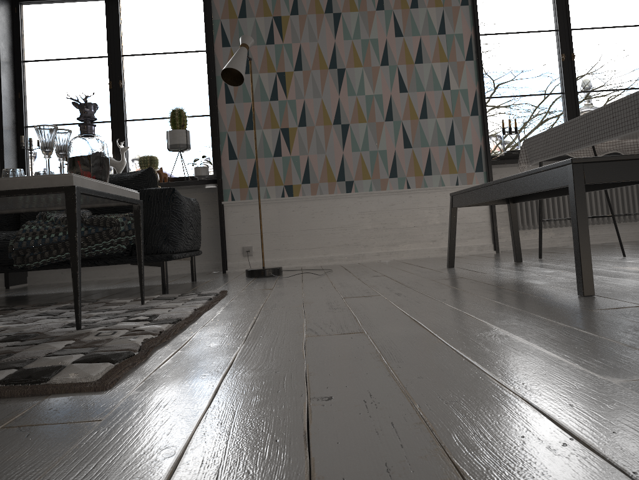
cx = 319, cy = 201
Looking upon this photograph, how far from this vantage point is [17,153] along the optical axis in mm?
4836

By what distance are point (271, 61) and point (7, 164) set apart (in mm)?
2388

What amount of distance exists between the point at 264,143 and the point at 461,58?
6.15ft

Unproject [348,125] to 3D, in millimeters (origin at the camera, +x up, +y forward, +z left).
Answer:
(661, 4757, -250)

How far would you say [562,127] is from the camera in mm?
3088

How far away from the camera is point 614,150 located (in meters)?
3.66

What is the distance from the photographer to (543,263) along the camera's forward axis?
10.6 feet

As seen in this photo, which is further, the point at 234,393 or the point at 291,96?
the point at 291,96

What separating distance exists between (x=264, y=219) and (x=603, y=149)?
2.61 m

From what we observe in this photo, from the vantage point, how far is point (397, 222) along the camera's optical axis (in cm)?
472

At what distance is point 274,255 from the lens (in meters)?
4.66

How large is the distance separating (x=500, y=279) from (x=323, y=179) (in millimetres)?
2422

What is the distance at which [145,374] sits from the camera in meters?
1.13

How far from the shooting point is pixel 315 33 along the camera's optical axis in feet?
15.7

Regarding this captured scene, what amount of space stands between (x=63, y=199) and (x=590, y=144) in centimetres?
247

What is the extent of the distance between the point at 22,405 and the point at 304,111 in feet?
13.0

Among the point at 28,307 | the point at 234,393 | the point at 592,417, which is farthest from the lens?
the point at 28,307

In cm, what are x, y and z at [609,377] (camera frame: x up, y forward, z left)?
(-28, 89, -47)

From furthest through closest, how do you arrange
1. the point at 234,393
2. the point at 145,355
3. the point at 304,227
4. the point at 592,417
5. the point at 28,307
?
1. the point at 304,227
2. the point at 28,307
3. the point at 145,355
4. the point at 234,393
5. the point at 592,417

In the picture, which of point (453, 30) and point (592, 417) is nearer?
point (592, 417)

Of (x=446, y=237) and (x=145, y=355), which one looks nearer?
(x=145, y=355)

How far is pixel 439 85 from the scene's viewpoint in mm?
4806

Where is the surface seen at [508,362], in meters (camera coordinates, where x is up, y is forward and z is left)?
(-0.30, 1.02, -0.35)
